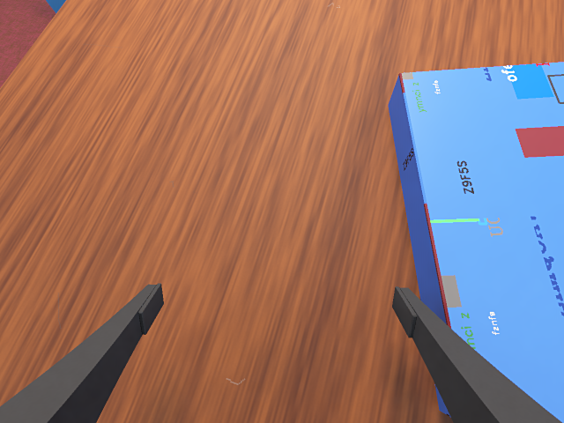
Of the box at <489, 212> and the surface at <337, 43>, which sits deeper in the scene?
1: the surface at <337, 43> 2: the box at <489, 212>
1: the surface at <337, 43>
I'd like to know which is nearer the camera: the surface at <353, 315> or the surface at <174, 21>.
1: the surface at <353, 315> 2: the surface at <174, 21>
1: the surface at <353, 315>
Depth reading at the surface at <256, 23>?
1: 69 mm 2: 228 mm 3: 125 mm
2: 228 mm
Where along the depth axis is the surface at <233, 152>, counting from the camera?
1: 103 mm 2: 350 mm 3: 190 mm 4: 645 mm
3: 190 mm
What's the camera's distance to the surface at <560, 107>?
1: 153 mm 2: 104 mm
1: 153 mm
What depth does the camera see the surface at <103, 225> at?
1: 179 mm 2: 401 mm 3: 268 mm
1: 179 mm
